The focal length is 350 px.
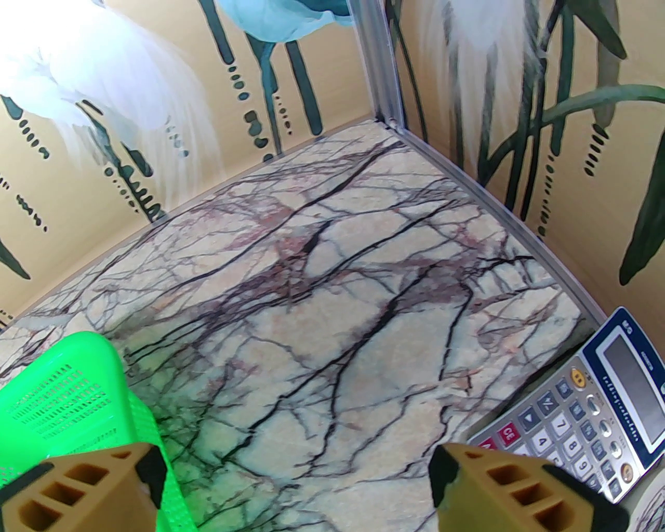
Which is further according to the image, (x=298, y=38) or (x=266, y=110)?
(x=266, y=110)

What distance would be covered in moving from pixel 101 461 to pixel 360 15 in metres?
0.537

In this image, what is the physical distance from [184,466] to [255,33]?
0.498 m

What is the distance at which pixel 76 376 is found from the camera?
261 mm

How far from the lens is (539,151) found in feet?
0.903

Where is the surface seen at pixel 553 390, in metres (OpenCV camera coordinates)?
(0.188, 0.090, 0.192)

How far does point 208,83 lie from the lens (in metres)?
0.402

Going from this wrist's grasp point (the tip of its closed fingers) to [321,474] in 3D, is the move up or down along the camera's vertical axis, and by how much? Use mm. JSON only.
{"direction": "down", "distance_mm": 106}

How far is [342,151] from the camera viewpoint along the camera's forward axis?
45.5cm

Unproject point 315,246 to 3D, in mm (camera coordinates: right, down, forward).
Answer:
(16, -24, 367)

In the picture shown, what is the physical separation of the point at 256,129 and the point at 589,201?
440 mm

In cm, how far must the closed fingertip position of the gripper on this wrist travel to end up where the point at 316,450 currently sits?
17.8

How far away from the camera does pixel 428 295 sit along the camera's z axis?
0.970 feet

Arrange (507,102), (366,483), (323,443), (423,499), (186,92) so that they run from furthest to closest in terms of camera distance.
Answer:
1. (186,92)
2. (507,102)
3. (323,443)
4. (366,483)
5. (423,499)

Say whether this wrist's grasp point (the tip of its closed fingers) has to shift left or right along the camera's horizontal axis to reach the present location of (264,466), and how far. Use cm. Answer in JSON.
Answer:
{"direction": "left", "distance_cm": 3.1}

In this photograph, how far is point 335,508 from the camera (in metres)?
0.210

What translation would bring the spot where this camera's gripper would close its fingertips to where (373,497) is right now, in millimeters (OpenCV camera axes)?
(51, 117, 118)

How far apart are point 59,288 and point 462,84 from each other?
2.146ft

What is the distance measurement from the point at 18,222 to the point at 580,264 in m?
0.750

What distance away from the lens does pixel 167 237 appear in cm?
45.1

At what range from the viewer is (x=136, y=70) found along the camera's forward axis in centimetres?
34.9

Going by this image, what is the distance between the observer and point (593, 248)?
0.823 ft

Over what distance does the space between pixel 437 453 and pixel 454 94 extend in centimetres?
41.4

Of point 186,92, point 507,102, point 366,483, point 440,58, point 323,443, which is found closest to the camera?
point 366,483

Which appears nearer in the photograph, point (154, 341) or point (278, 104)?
point (154, 341)

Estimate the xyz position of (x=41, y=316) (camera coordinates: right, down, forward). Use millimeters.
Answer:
(-424, 78, 445)

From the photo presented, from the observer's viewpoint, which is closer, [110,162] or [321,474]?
[321,474]
